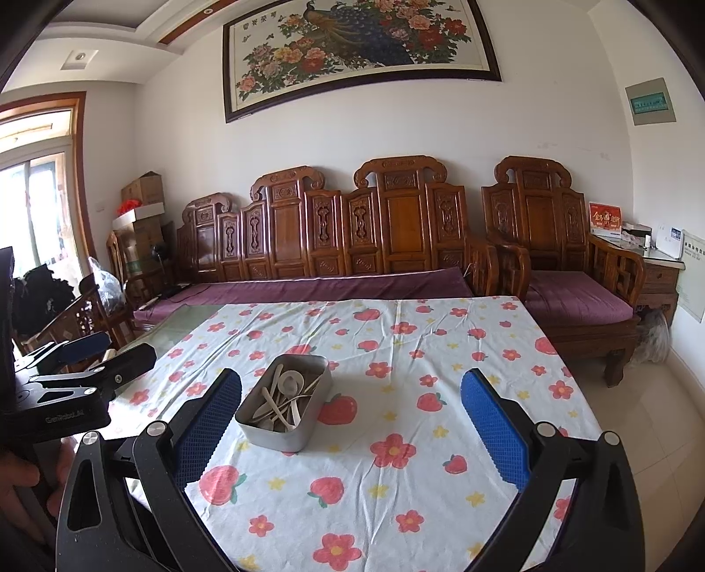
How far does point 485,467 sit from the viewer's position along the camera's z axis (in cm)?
30.1

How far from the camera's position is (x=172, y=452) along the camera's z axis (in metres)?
0.06

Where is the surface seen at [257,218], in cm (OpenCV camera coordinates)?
(-60.5, -50.9, 164.7)

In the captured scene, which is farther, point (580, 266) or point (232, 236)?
point (232, 236)

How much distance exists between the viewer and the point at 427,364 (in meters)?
0.55

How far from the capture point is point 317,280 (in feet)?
4.95

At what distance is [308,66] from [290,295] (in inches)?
56.70

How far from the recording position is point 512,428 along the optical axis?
7.2 centimetres

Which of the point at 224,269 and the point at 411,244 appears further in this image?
the point at 224,269

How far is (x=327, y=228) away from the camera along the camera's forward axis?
1.54m

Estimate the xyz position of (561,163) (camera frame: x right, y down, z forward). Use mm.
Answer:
(1256, -802, 1108)

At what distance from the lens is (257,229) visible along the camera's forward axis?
5.443 ft

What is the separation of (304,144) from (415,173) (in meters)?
0.69

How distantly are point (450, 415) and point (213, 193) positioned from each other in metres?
2.00

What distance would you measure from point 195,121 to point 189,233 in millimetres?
915

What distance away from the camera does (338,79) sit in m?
1.24

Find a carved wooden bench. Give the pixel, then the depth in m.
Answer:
(353, 237), 1.510 m

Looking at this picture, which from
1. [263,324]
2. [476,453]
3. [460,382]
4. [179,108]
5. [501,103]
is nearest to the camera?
[476,453]
